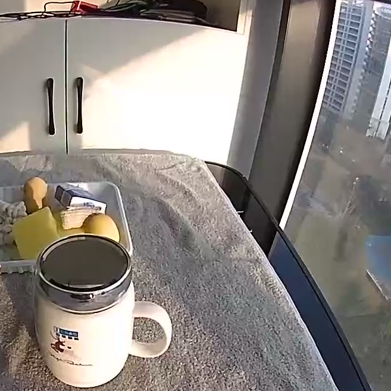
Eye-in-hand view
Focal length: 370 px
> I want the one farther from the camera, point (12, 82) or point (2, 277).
point (12, 82)
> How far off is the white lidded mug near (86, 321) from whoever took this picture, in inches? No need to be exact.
10
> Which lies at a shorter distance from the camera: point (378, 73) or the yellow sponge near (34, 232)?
yellow sponge near (34, 232)
